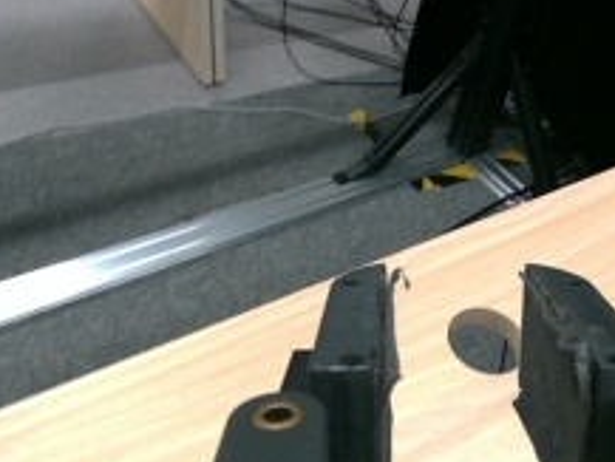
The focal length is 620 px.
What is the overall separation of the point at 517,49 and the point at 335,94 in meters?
0.521

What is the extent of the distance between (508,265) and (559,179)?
1064 millimetres

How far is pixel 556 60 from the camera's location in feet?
4.223

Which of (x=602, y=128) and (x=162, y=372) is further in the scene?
(x=602, y=128)

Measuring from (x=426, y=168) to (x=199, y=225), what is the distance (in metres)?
0.540

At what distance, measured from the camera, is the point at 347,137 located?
153.3 centimetres

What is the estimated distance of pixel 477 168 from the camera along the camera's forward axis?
1.474 metres

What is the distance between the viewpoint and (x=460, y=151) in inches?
57.96

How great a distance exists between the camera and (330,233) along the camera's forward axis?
4.265 feet

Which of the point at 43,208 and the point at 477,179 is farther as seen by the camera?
the point at 477,179

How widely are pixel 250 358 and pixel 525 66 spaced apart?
3.872 feet

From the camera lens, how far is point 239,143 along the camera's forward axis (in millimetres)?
1489

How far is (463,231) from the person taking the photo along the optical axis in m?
0.429

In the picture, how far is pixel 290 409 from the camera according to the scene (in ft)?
0.238

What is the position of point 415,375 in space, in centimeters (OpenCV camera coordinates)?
(6.1, 8.2, 34.2)

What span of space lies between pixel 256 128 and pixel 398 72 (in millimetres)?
493

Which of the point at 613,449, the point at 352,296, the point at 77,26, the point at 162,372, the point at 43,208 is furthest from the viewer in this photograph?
the point at 77,26

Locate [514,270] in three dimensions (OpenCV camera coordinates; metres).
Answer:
(0.141, 0.027, 0.403)

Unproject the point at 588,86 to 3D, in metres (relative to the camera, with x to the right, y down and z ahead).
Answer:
(0.585, -0.305, 1.230)

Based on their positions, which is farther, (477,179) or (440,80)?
(477,179)

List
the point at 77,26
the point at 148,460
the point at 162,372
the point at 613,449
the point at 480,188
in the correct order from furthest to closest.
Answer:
1. the point at 77,26
2. the point at 480,188
3. the point at 162,372
4. the point at 148,460
5. the point at 613,449

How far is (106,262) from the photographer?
1192 millimetres

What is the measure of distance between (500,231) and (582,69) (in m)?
0.972
